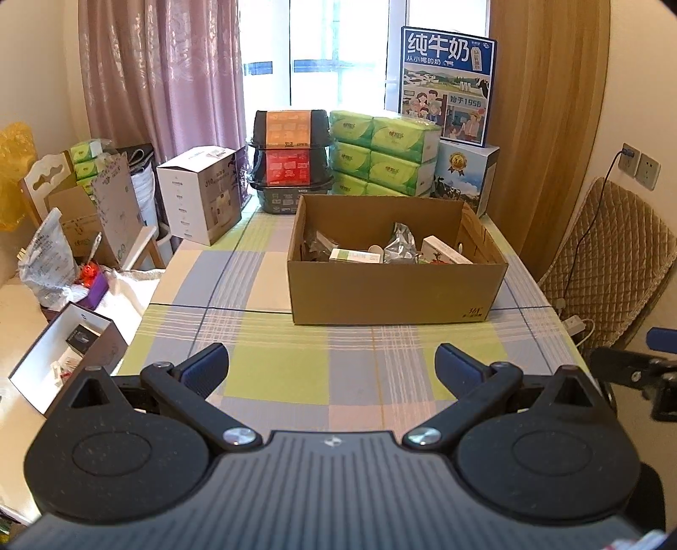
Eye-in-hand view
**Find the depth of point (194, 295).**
0.552 m from the camera.

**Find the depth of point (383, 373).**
0.437 m from the camera.

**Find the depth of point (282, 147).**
0.671 m from the camera.

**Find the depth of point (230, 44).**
1.198 m from the camera.

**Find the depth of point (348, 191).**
0.806 m from the camera.

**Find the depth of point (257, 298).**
0.553 m from the camera.

